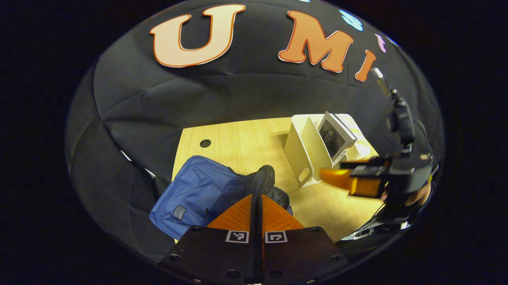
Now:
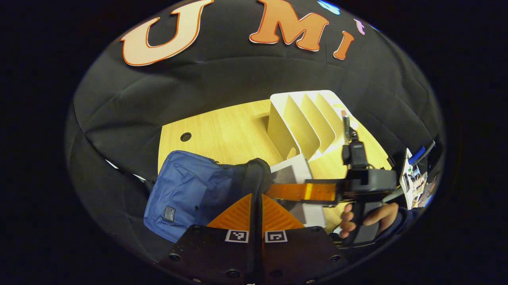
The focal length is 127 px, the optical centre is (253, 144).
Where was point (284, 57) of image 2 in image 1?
[308, 77]
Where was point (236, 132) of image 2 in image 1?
[254, 145]
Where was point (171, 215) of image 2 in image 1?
[180, 214]
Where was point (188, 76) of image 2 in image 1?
[217, 87]
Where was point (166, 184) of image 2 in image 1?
[183, 184]
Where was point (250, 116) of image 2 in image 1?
[269, 132]
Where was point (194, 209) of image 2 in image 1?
[204, 211]
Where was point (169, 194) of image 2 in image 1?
[183, 194]
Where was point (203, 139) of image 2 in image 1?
[222, 148]
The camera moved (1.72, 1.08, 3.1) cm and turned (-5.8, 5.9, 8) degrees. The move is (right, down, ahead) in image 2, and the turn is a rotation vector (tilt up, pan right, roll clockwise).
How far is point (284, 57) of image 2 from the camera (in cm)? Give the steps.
In image 1: (308, 77)
Lens distortion: too large to triangulate
Depth by eye ≈ 41.9 cm
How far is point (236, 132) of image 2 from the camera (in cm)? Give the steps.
In image 1: (254, 145)
Lens distortion: small
Corrected for the turn = (254, 145) rotated by (5.8, -5.9, -8) degrees = (240, 133)
Disparity in x = 240 - 236 = 4 px, too small to triangulate
Depth by eye ≈ 55.6 cm
